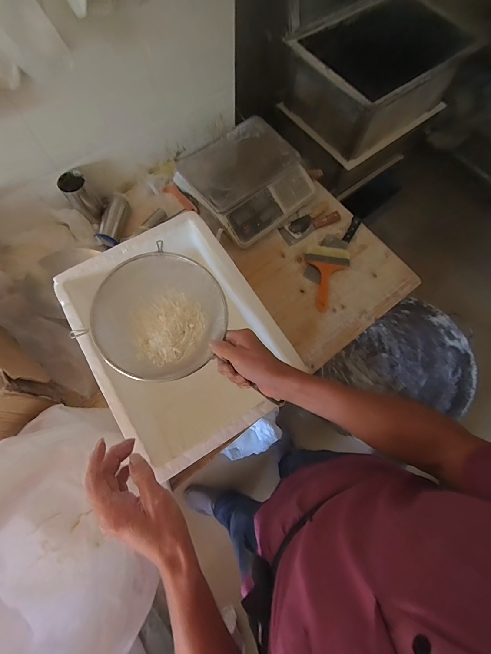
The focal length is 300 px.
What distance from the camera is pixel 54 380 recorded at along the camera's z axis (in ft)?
2.44

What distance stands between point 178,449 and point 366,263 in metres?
0.76

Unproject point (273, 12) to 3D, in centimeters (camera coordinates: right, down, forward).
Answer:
(10.2, -114.0, 110.0)

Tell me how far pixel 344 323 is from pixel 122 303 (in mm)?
610

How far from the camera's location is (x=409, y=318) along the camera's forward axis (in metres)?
1.19

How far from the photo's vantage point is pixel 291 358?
1.862 ft

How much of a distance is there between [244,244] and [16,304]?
62.0 centimetres

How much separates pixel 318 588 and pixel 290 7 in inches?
63.83

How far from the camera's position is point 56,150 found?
0.78 meters

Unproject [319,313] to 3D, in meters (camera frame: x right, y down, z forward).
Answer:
(0.216, -0.040, 0.883)

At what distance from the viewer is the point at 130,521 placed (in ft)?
1.06

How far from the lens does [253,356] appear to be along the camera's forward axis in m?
0.45

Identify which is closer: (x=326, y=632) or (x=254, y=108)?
(x=326, y=632)

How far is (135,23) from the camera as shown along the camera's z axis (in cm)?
67.8

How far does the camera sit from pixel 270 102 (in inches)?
53.33

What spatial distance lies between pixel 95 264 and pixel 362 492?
60.6 cm

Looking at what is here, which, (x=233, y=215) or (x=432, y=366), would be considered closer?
(x=233, y=215)

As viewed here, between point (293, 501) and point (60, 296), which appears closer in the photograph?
point (293, 501)

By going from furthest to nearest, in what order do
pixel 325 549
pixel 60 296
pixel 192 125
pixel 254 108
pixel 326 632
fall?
pixel 254 108 > pixel 192 125 > pixel 60 296 > pixel 325 549 > pixel 326 632

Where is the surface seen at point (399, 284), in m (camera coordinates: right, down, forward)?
(0.474, -0.132, 0.935)

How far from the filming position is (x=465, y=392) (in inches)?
43.70

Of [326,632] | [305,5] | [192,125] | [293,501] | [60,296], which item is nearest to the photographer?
[326,632]

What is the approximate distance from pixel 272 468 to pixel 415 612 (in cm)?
122.3
